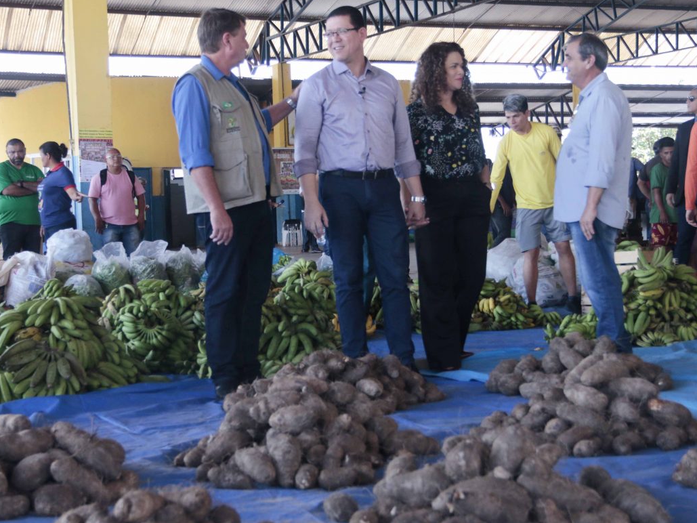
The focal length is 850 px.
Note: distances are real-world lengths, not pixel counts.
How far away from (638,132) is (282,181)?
28318 millimetres

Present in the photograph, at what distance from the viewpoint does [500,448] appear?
2272mm

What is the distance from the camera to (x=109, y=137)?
395 inches

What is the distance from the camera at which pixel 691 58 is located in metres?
26.4

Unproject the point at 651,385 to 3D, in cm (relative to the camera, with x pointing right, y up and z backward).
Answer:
(110, -45, -308)

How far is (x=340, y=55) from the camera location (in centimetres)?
408

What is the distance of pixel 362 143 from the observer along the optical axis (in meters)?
4.10

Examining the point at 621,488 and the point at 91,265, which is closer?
the point at 621,488

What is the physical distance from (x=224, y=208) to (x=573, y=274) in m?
3.84

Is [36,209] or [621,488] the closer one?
[621,488]

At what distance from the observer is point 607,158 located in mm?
4118

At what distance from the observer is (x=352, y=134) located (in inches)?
162

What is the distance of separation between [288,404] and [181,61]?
2001cm

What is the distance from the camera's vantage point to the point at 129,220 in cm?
867

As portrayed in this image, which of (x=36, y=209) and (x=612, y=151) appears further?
(x=36, y=209)

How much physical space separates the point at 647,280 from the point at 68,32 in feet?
24.9

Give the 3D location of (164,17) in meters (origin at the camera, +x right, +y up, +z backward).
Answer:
(-4.20, 5.58, -19.39)

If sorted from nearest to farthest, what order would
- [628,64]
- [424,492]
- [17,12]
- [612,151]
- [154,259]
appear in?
[424,492] → [612,151] → [154,259] → [17,12] → [628,64]

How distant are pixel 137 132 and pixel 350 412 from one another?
58.8ft

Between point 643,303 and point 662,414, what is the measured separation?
2.49 m

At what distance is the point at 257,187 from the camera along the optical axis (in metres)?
3.98

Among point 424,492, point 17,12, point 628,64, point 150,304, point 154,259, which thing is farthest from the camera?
point 628,64

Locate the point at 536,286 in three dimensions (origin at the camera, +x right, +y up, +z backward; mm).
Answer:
(1587, -214, -7173)
